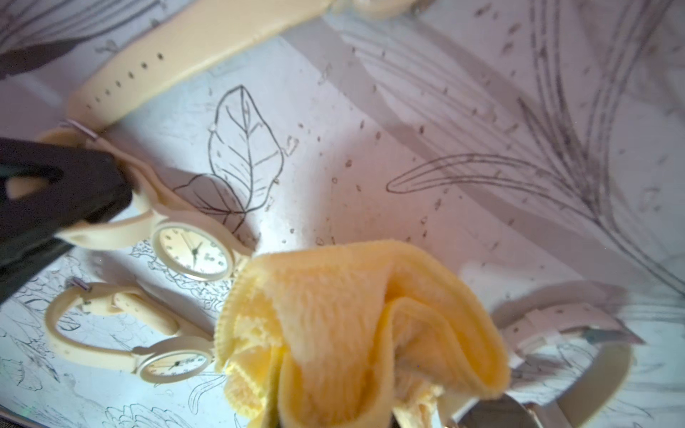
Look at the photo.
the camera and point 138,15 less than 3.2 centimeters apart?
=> no
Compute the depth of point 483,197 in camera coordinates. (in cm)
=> Its depth is about 7.5 centimeters.
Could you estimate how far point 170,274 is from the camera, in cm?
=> Maybe 12.0 centimeters.
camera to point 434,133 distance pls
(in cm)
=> The depth is 7.1 centimeters.
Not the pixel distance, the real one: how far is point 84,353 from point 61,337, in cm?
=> Roughly 1.1 centimeters in a straight line.
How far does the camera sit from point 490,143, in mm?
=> Somewhere near 69 millimeters.
